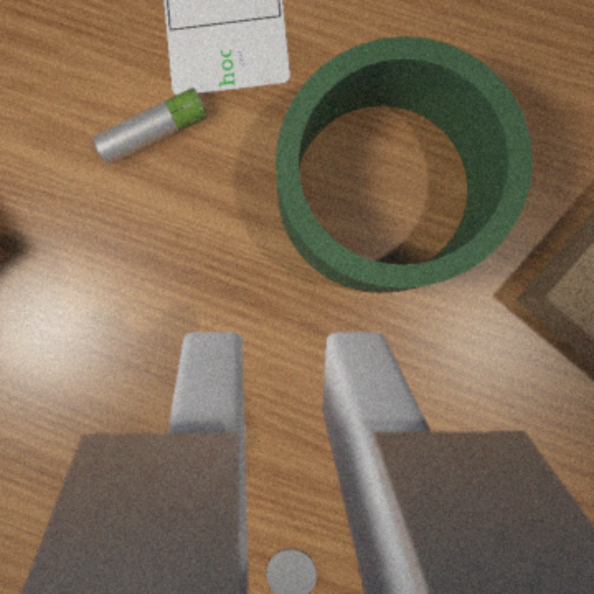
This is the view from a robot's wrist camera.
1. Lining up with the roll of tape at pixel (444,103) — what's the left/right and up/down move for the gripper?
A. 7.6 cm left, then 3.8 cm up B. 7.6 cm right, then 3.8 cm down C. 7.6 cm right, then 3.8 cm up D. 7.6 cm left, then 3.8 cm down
C. 7.6 cm right, then 3.8 cm up
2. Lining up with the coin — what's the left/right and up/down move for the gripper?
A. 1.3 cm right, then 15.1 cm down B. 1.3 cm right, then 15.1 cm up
A. 1.3 cm right, then 15.1 cm down
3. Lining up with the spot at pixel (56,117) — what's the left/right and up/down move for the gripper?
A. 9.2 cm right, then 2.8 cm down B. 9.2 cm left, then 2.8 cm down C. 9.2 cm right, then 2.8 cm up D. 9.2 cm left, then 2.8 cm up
D. 9.2 cm left, then 2.8 cm up
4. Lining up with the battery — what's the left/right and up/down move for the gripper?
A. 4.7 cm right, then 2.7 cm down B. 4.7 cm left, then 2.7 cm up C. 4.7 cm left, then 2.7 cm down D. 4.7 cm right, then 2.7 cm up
B. 4.7 cm left, then 2.7 cm up
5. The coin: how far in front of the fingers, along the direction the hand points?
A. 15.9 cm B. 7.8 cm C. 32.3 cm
B. 7.8 cm
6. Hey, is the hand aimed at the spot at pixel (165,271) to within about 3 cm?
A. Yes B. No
B. No
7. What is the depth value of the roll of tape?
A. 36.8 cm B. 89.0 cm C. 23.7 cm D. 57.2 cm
C. 23.7 cm
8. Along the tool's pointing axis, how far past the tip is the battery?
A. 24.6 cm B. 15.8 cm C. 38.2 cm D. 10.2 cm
B. 15.8 cm
